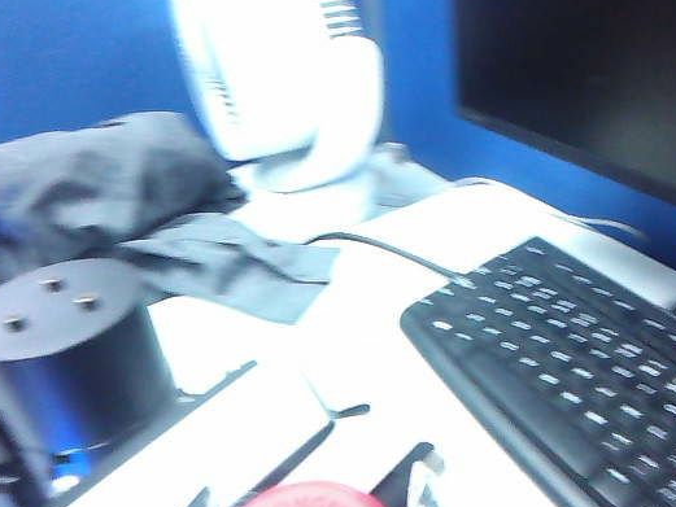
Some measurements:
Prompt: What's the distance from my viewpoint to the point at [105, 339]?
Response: Roughly 199 millimetres from the viewpoint.

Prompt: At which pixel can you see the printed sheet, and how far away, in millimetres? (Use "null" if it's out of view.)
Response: null

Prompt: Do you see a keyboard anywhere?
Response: yes

